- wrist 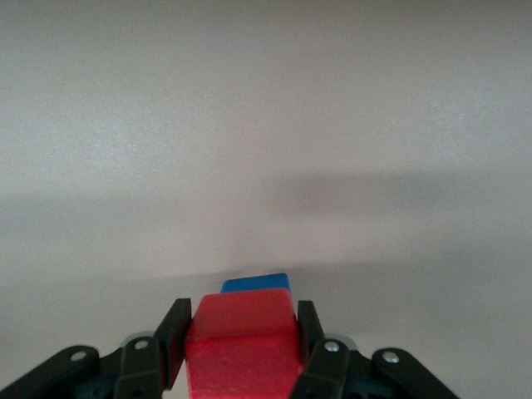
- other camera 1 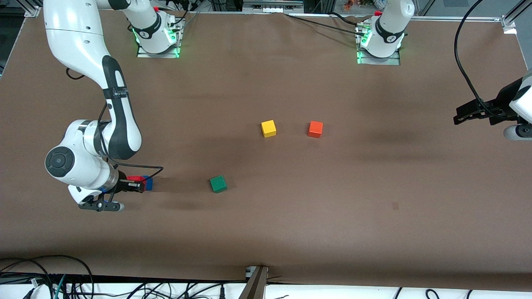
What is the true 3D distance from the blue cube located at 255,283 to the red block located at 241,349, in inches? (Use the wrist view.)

Around 3.9 in

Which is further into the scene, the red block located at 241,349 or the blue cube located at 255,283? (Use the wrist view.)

The blue cube

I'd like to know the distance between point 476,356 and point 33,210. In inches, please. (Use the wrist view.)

Around 14.2 in

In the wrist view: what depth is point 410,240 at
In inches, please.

Around 9.5 in

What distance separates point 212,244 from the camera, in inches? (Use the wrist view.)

Around 9.5 in

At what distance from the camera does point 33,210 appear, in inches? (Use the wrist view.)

Around 9.4 in

